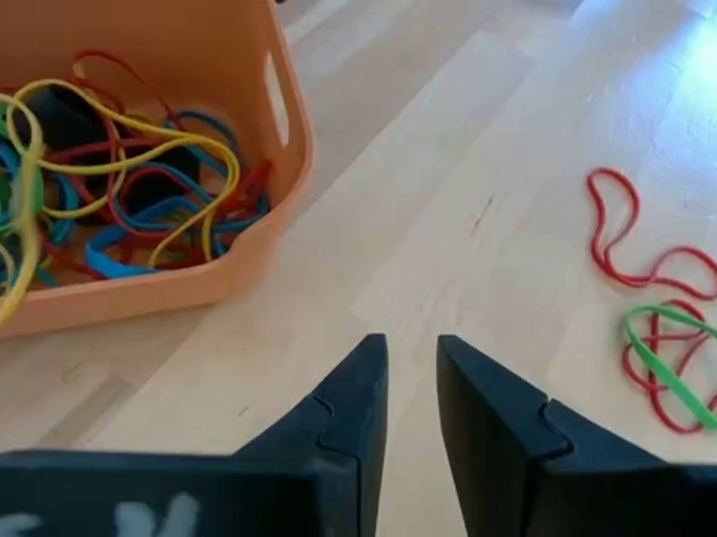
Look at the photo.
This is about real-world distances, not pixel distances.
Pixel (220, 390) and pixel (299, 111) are 11.4 centimetres apart.
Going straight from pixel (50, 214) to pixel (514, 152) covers 24.3 centimetres.
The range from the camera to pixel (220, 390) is 19.6 centimetres.
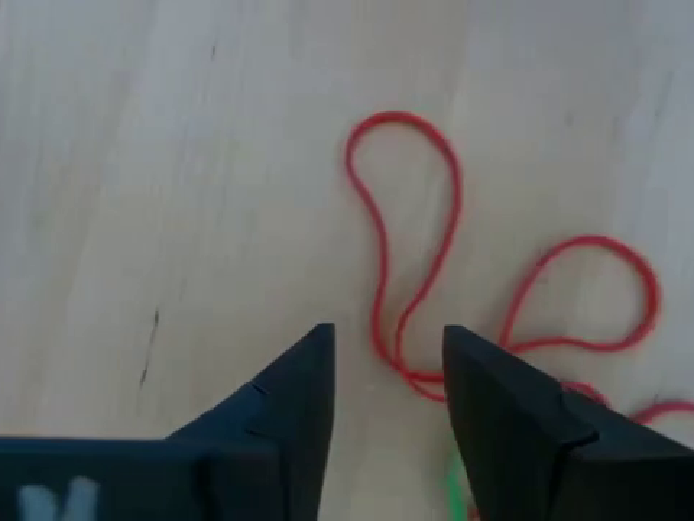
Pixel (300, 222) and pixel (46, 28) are 10.0 centimetres apart.
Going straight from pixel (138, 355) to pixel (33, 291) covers 3.7 centimetres.
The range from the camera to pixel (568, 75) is 13.9 centimetres.
